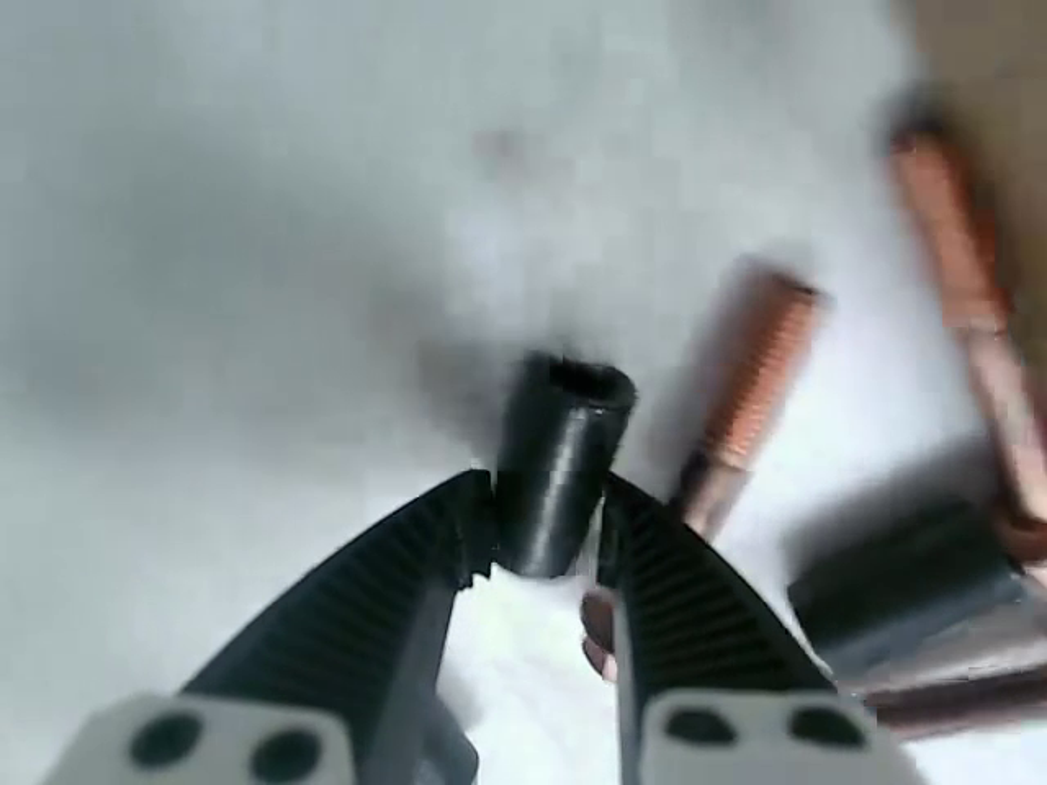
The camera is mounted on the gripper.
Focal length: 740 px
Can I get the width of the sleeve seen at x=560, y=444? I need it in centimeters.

About 1.8 cm across.

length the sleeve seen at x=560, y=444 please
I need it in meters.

Probably 0.038 m.

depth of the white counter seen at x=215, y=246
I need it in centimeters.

The camera is 11.1 cm from the white counter seen at x=215, y=246.

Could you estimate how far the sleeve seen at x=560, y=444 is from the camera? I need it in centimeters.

About 11.1 cm from the camera.

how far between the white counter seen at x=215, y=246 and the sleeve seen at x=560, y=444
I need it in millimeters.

It comes to 60 mm.

